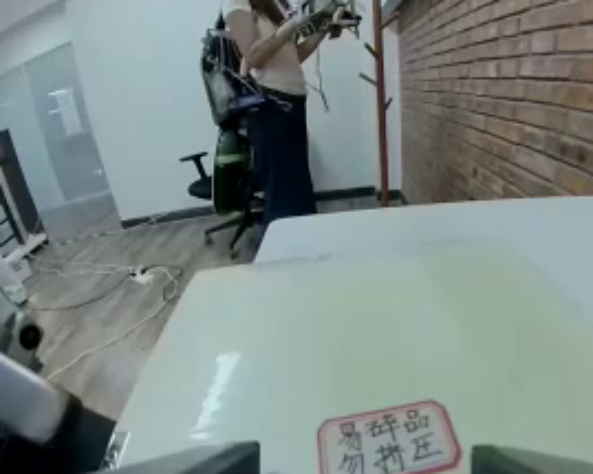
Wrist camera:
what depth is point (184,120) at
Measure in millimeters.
Approx. 2769 mm.
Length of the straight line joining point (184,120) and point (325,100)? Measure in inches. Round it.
Approx. 46 in.
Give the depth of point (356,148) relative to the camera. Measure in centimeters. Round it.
Approx. 275 cm.
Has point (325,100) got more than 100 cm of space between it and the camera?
Yes.
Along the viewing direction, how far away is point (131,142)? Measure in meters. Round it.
Approx. 2.88 m.
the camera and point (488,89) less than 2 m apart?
Yes.
